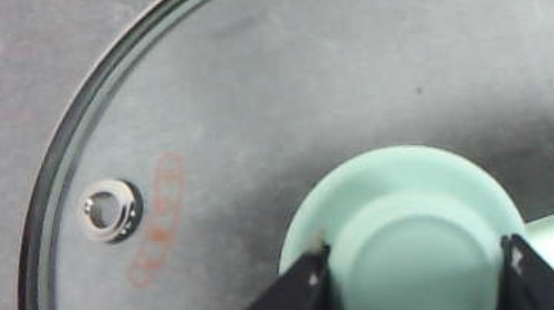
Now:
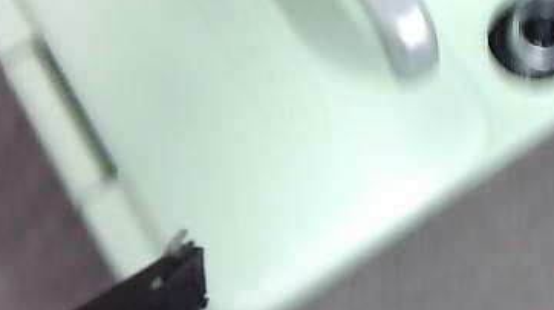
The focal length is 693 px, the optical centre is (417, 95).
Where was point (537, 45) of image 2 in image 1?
out of view
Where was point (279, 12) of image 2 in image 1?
out of view
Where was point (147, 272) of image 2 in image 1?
on the gripper
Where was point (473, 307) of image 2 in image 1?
out of view
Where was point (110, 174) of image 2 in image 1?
out of view
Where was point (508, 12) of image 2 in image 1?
out of view
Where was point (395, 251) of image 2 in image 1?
out of view
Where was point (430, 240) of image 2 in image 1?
out of view
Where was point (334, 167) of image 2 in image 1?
out of view
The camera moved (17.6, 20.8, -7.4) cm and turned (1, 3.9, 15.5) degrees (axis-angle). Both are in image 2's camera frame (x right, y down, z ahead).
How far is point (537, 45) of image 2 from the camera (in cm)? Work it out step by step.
Same point in image 1: out of view, so can't triangulate
Depth by eye ≈ 37.4 cm
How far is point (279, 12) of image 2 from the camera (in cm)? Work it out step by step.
Same point in image 1: out of view, so can't triangulate
Depth by eye ≈ 34.5 cm
